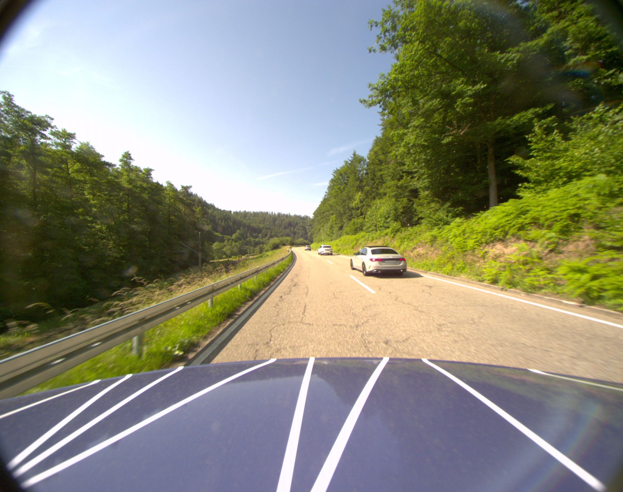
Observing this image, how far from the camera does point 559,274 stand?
549 cm

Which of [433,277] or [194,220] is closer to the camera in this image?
[433,277]

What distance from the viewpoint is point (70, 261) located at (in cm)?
2544

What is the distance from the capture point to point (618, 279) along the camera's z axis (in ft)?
14.8

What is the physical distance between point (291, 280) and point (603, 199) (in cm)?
1113

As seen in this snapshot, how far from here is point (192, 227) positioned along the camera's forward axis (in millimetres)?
74355

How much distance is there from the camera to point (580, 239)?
6225mm

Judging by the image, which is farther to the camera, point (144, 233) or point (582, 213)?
point (144, 233)

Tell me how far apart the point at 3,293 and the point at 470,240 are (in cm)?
4464

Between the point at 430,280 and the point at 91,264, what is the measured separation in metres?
41.5

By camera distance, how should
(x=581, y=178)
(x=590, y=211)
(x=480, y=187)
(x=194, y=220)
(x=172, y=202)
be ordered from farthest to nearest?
(x=194, y=220), (x=172, y=202), (x=480, y=187), (x=581, y=178), (x=590, y=211)

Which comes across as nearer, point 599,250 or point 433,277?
point 599,250

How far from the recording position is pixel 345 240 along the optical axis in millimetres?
40186

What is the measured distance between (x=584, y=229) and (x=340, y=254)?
101 ft

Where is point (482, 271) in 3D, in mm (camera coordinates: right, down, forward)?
(6602, 913, 8513)

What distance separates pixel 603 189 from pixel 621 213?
802 mm

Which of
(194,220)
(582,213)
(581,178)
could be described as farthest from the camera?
(194,220)

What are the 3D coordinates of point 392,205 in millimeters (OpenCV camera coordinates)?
(9703, -5258, 26514)

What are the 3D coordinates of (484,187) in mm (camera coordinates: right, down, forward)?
(11346, -3972, 14413)

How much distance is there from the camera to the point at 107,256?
3307 centimetres

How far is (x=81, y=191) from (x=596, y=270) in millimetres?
48484

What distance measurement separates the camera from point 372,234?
2881 cm

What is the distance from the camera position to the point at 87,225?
3063 centimetres
